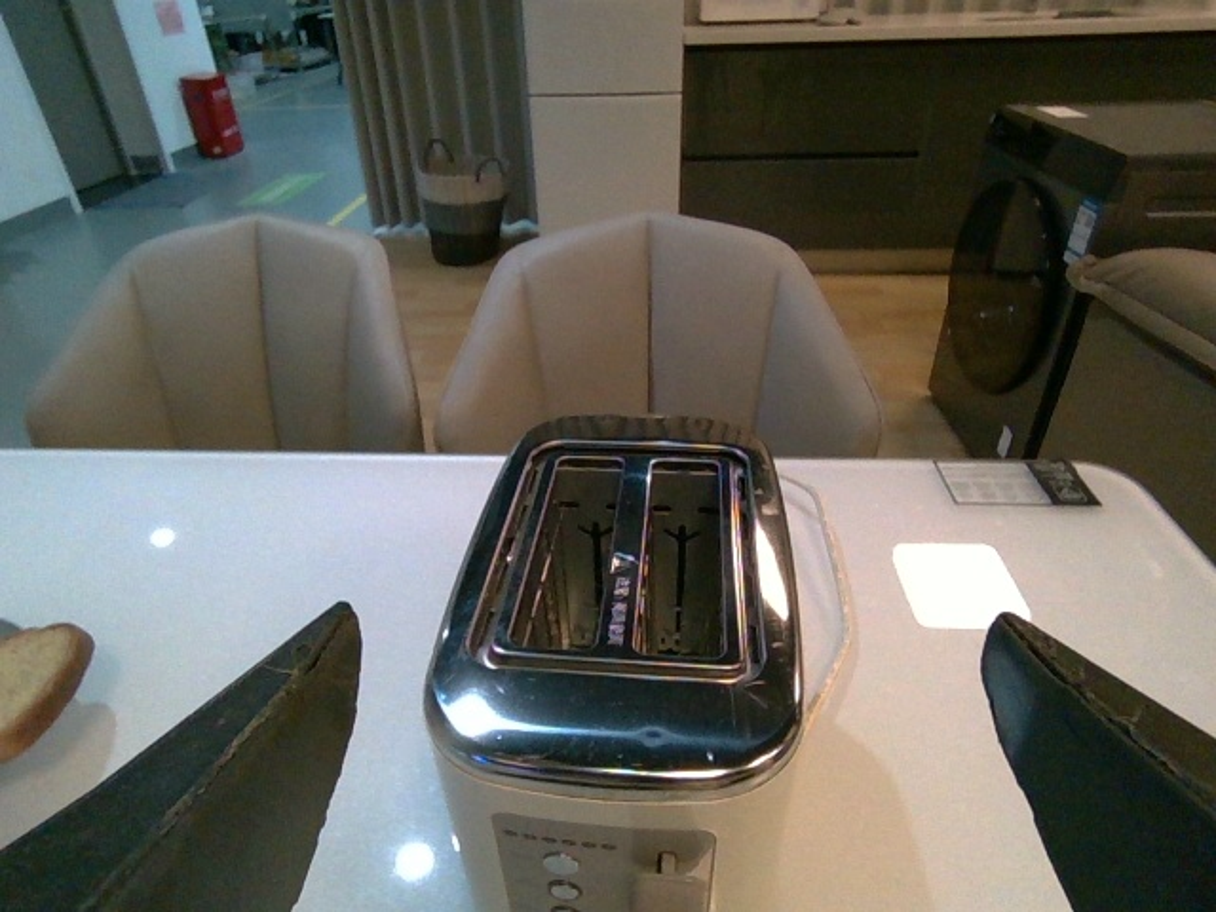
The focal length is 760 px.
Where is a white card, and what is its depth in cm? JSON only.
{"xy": [960, 580], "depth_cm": 61.4}
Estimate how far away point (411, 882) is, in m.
0.42
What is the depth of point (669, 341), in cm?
92.7
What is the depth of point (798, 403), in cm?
87.1
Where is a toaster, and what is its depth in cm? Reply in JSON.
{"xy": [618, 648], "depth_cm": 30.6}
